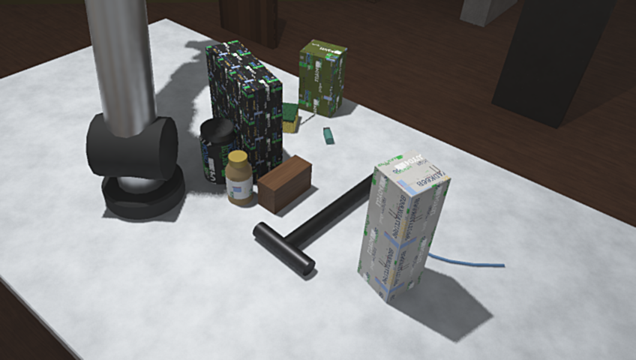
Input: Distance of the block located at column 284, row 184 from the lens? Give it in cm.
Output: 79.3 cm
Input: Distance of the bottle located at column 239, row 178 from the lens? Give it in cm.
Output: 78.7 cm
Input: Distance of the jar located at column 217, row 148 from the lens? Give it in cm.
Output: 80.3 cm
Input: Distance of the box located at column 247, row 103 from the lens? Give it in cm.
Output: 75.7 cm
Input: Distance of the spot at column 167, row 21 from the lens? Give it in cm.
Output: 135.5 cm
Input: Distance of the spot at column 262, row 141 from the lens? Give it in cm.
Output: 81.9 cm
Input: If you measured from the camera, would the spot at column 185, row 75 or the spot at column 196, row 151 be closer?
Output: the spot at column 196, row 151
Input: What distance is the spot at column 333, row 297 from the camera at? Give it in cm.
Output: 69.7 cm
